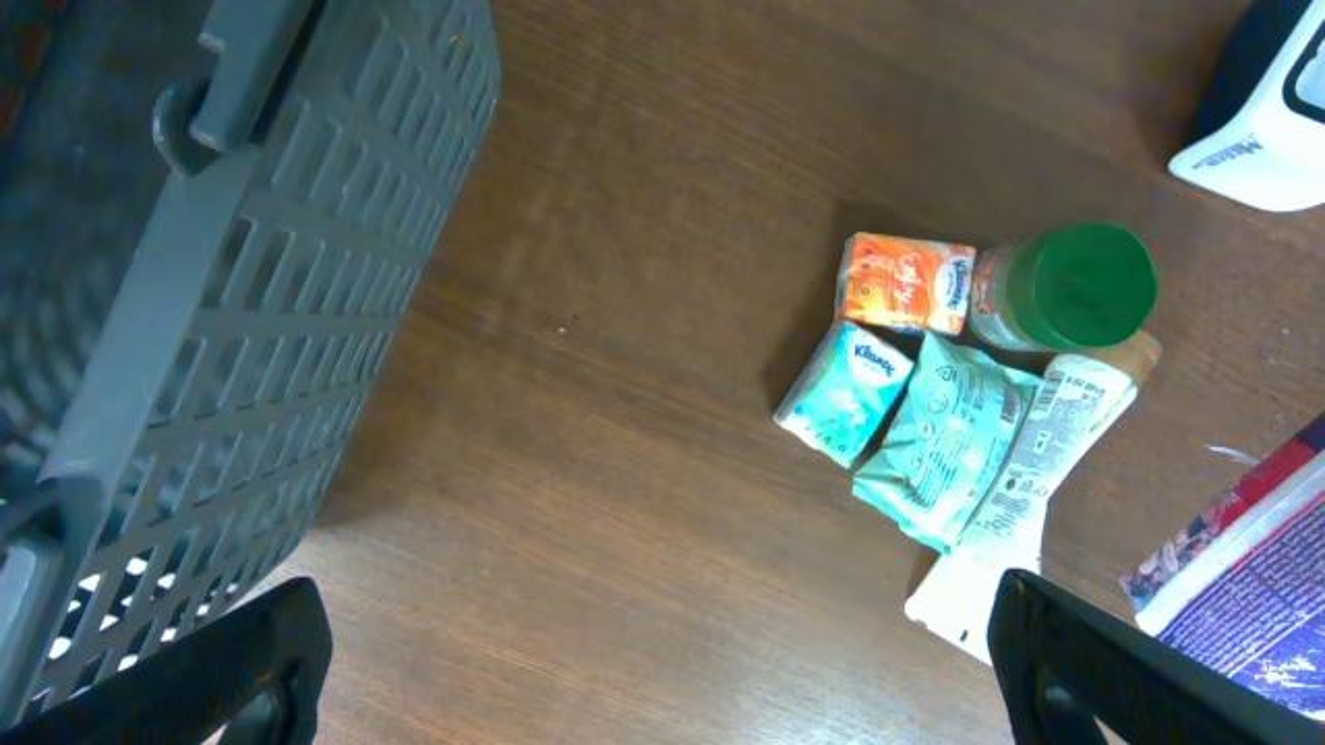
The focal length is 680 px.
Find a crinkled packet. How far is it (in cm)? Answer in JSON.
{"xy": [835, 406], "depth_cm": 39.1}
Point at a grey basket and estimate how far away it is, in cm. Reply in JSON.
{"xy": [301, 210], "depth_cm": 21.2}
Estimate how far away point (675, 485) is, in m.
0.423
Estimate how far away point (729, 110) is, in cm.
41.7
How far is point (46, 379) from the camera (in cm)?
39.4
